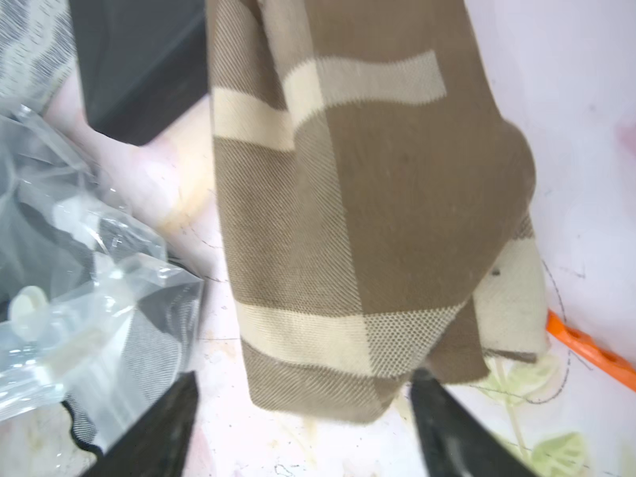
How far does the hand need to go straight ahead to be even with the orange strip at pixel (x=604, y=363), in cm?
About 3 centimetres.
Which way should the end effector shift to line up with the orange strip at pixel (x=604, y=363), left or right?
Easy: right.
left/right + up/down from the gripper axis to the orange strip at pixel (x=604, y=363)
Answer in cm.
You'd move 15 centimetres right and 3 centimetres down.
